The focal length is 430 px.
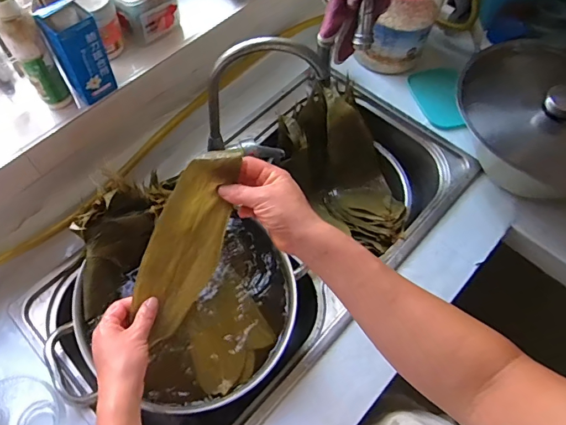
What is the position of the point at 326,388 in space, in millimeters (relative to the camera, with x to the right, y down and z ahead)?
(58, 245, 614)

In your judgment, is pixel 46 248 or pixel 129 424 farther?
pixel 46 248

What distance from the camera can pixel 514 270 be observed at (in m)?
0.803

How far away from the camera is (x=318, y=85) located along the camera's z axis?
33.29 inches

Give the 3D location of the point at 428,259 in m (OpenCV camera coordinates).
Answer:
(0.232, 0.075, 0.721)

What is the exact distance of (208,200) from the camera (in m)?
0.474

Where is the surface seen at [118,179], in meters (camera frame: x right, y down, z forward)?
(-0.242, -0.048, 0.607)

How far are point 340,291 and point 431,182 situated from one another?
0.466 meters

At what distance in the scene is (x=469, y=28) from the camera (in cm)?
94.6

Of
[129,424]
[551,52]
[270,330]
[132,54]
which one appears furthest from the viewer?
[551,52]

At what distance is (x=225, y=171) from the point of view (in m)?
0.466

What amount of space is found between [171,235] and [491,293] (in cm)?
62.8

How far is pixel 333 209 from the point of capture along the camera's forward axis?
2.900 feet

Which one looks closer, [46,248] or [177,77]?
[46,248]

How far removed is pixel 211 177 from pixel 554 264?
60.6 centimetres

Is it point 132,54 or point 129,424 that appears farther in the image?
point 132,54

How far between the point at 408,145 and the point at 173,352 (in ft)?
1.885

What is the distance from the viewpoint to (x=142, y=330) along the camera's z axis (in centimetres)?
48.5

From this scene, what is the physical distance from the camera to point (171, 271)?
510 mm

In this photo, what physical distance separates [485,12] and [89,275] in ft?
2.871

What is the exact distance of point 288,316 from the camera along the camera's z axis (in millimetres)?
621

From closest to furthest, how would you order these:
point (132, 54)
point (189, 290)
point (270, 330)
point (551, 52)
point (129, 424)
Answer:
point (129, 424) < point (189, 290) < point (270, 330) < point (132, 54) < point (551, 52)

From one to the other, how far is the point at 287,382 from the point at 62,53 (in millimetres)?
541
